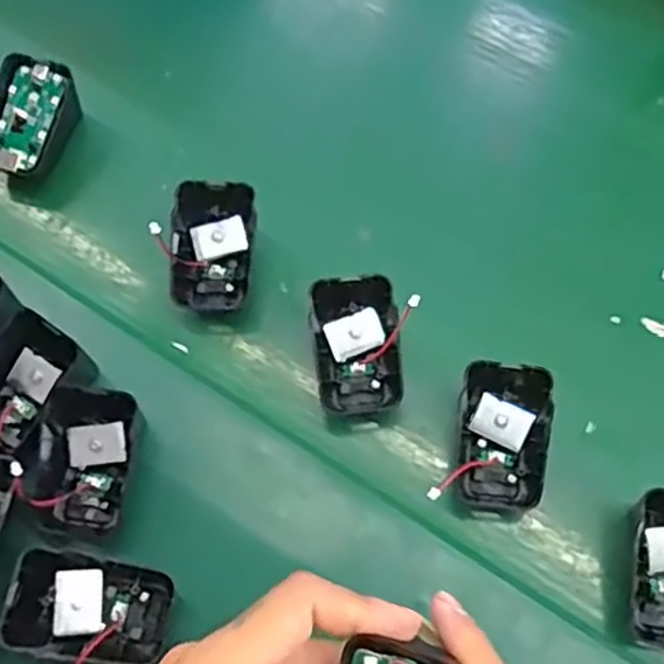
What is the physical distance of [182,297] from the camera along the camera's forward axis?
0.427 metres

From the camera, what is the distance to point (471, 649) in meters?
0.255

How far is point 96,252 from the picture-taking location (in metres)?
0.462

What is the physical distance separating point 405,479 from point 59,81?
30.6 centimetres

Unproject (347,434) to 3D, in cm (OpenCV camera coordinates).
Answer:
(0.8, 5.5, 41.9)

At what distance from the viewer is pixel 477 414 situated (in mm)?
389

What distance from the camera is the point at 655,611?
359 millimetres

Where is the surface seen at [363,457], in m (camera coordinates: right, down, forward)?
(0.017, 0.066, 0.409)

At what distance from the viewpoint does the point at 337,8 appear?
0.531 m

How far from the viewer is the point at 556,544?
1.255 ft

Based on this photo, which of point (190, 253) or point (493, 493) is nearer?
point (493, 493)

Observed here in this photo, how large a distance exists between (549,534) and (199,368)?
204 millimetres

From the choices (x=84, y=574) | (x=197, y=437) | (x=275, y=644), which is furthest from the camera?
(x=197, y=437)

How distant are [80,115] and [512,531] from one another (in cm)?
35.5

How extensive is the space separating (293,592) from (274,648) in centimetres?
1.7

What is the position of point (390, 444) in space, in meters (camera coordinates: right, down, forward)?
(0.031, 0.059, 0.411)

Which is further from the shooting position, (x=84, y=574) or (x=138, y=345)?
(x=138, y=345)

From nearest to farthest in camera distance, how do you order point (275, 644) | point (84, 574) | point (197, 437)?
point (275, 644) → point (84, 574) → point (197, 437)

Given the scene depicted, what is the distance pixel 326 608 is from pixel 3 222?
0.328 meters

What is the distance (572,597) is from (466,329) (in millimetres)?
154

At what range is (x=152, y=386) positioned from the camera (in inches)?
16.49

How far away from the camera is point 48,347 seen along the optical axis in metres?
0.388
